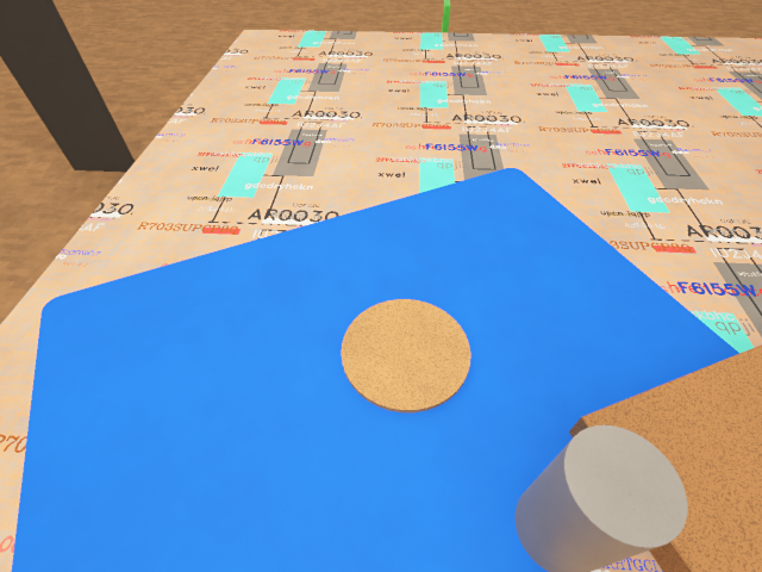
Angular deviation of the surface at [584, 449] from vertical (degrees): 90 deg
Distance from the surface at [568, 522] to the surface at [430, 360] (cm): 13.3 cm
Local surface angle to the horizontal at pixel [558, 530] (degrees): 90 deg
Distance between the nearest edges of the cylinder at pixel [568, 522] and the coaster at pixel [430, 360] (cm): 6.6 cm
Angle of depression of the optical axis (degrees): 49 deg
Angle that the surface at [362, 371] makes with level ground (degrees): 0 deg
